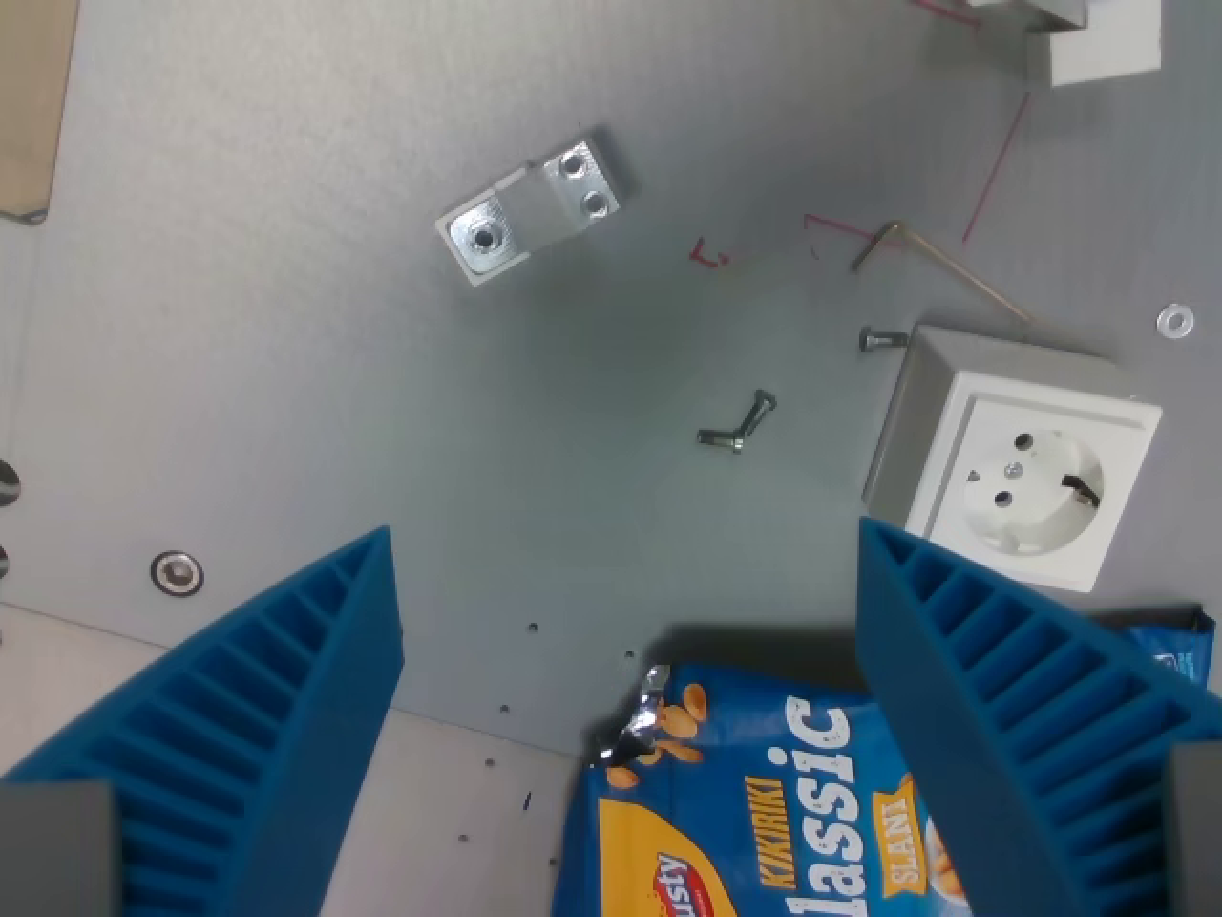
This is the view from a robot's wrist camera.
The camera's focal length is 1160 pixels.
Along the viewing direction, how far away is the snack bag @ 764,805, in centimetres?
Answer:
40.2 centimetres.
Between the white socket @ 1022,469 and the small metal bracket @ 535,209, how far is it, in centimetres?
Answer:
16.5 centimetres.
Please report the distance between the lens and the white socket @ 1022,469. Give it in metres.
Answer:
0.351 metres.
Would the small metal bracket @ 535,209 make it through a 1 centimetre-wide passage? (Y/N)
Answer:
N.
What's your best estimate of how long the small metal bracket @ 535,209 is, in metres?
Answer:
0.053 metres.
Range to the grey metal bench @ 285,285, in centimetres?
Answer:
36.1 centimetres.
